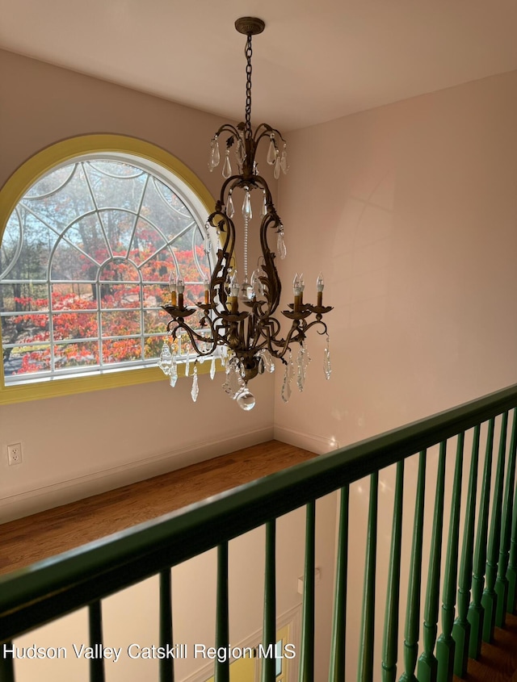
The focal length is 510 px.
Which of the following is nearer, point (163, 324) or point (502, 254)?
point (502, 254)

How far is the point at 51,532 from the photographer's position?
9.23ft

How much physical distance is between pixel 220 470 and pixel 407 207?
7.35ft

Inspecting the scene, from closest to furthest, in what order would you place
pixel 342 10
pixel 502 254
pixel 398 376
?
1. pixel 342 10
2. pixel 502 254
3. pixel 398 376

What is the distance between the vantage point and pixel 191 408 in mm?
3801

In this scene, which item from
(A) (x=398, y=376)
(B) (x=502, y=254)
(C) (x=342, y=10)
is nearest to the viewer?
(C) (x=342, y=10)

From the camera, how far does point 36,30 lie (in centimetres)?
245

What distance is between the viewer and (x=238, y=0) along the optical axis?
2.14m

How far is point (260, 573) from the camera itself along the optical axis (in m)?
3.14

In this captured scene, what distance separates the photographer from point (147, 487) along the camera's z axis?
342 centimetres

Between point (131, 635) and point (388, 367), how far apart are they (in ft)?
7.44

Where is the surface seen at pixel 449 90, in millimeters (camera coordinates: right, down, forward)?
(1167, -1530, 3143)

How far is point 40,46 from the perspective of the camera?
2631 mm

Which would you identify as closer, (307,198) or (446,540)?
(446,540)

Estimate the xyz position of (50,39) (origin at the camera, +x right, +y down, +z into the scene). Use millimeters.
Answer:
(-1032, -1495, 2553)

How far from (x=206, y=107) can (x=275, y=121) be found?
55 centimetres

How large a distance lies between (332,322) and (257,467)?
1.23m

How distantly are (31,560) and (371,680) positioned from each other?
6.63 feet

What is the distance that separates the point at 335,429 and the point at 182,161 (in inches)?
89.2

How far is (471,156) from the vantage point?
3096 mm

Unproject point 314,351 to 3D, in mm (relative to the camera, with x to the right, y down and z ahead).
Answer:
(449, 84, 4113)

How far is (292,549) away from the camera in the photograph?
337 cm
